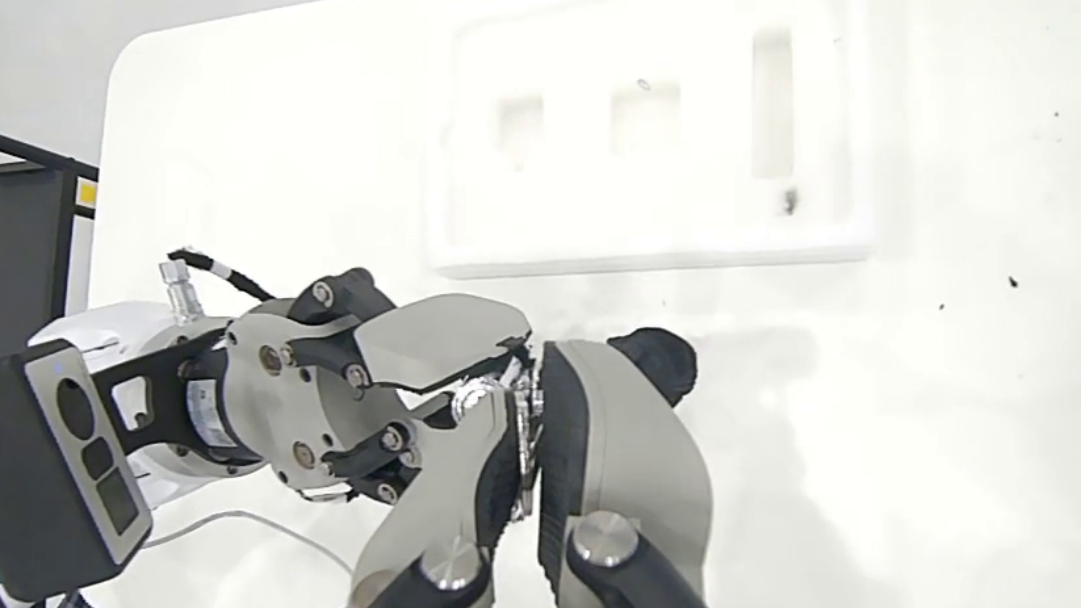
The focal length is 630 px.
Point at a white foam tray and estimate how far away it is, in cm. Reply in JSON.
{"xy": [646, 247], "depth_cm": 42.1}
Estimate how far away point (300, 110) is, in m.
0.55
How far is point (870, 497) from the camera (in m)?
0.41
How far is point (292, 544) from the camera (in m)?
0.55
